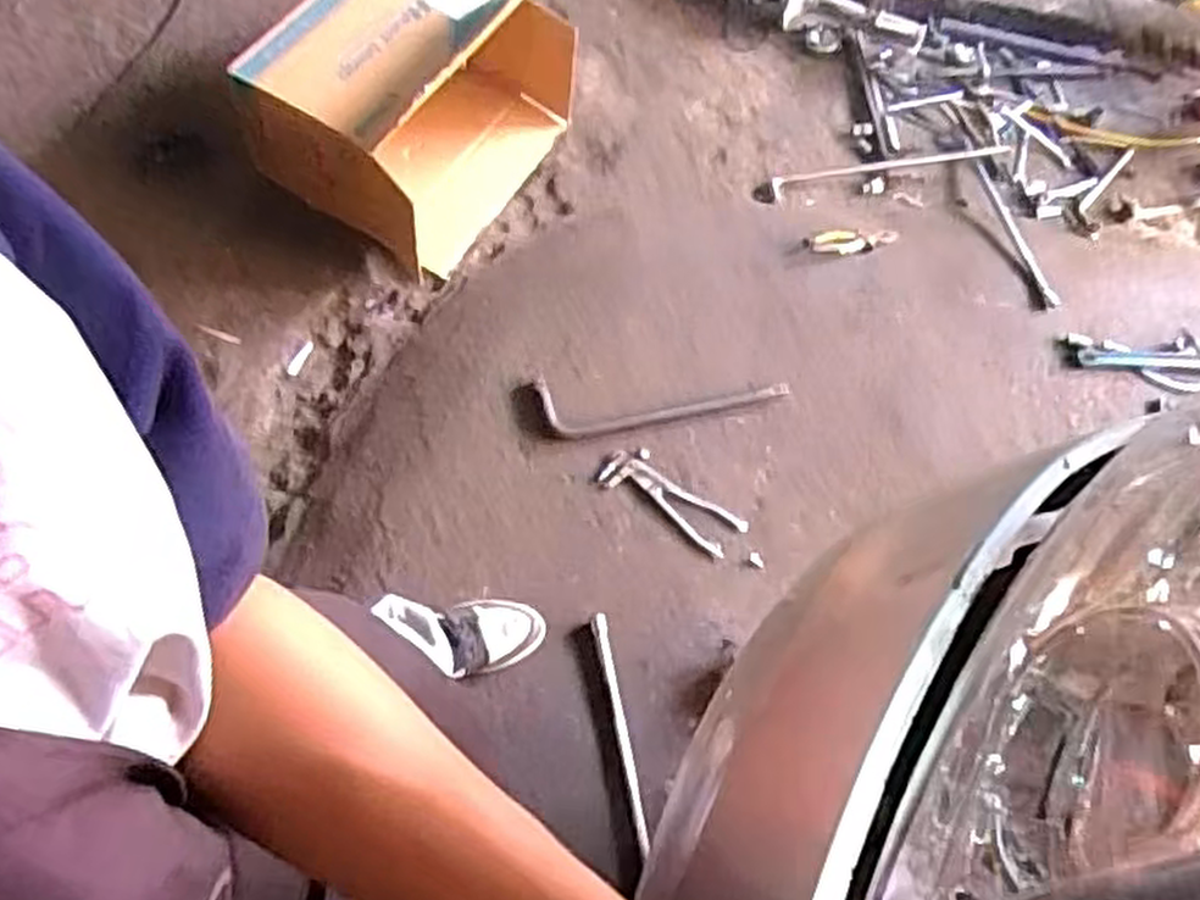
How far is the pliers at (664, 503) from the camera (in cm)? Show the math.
Edges: (613, 452), (741, 533)
Real size parallel to the image plane ≈ 25.0 cm
Apparent size = √((741 − 613)² + (533 − 452)²) = 151 px
Focal length ≈ 950 px
Depth = focal length × real size / apparent size = 950 × 25.0 / 151 = 157.3 cm
